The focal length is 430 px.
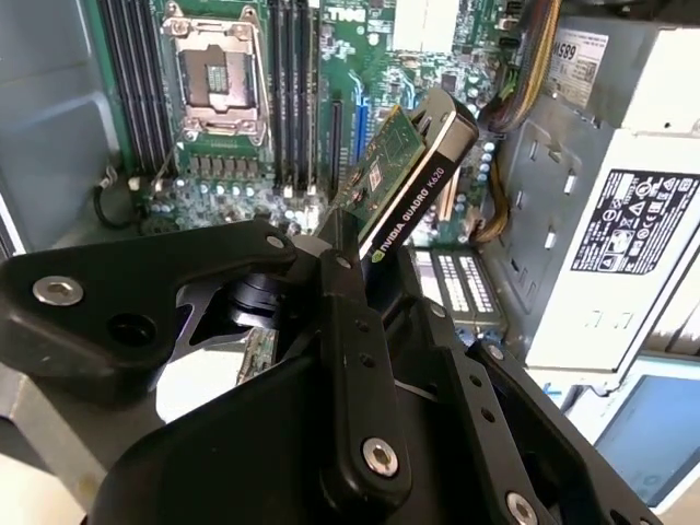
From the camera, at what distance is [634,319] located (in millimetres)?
279

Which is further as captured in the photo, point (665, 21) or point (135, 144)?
point (135, 144)

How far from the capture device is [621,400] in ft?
1.705

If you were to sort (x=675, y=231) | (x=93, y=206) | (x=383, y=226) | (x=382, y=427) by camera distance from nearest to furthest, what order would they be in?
(x=382, y=427), (x=383, y=226), (x=675, y=231), (x=93, y=206)

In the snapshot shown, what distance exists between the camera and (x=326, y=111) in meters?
0.353

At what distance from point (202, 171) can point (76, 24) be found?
135 millimetres

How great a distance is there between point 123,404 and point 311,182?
325 mm

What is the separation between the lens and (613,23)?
0.751 feet

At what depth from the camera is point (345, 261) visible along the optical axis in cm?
12.3

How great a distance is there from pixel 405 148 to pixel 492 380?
0.075m

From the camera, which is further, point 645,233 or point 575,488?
point 645,233

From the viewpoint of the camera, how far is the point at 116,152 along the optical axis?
14.66 inches

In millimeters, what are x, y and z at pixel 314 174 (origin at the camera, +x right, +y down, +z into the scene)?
(-30, -77, 380)

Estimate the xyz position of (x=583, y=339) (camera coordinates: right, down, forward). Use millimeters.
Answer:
(158, 53, 289)

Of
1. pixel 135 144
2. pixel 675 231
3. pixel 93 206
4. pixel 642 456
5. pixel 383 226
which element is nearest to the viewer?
pixel 383 226

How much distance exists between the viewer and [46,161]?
0.928ft

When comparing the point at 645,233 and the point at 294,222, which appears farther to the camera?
the point at 294,222

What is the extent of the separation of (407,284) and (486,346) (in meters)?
0.030

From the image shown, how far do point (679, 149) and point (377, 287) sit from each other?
0.190 meters

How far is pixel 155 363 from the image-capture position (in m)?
0.064

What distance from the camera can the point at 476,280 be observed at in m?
0.379

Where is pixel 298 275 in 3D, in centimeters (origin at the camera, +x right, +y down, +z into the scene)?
(-1.3, 0.4, 11.4)

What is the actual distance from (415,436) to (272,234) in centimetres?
6.1
